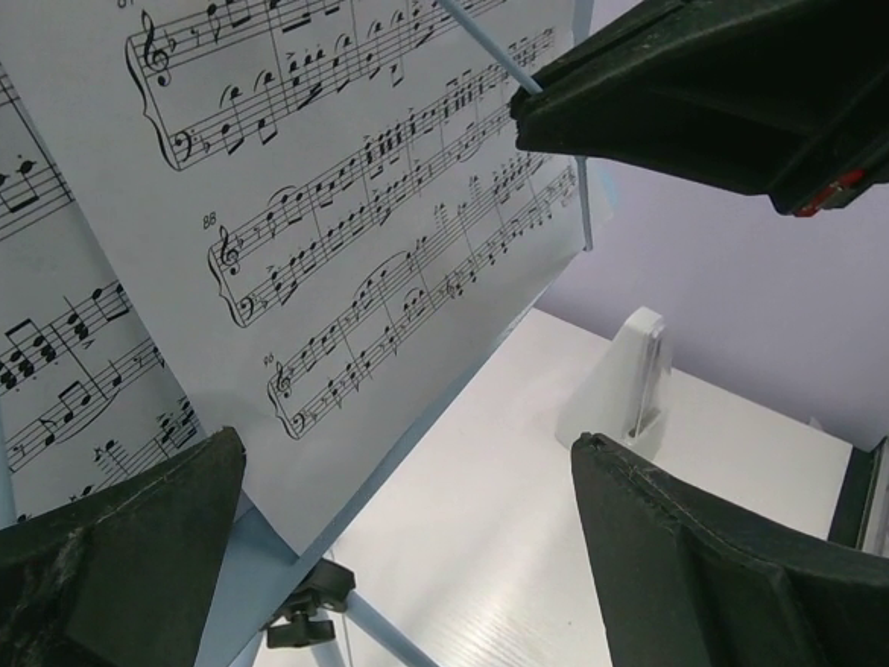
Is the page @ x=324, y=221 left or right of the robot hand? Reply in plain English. From what I can see, left.
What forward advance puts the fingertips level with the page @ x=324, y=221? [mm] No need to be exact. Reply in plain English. Around 54 mm forward.
